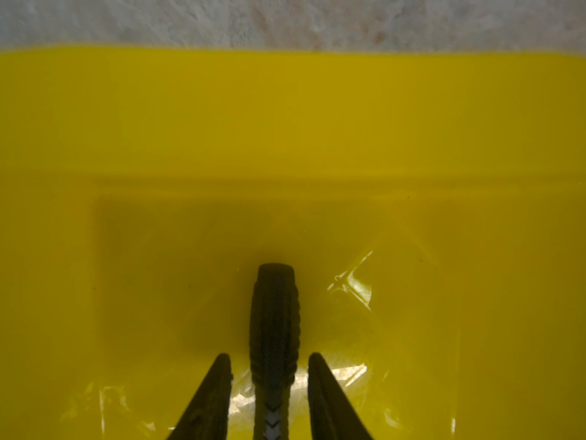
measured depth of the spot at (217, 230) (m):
0.101
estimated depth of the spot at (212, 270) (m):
0.103
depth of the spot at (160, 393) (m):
0.105
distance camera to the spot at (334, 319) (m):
0.111
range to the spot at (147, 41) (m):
0.093
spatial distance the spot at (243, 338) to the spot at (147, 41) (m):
0.122
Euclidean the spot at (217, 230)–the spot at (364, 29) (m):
0.097
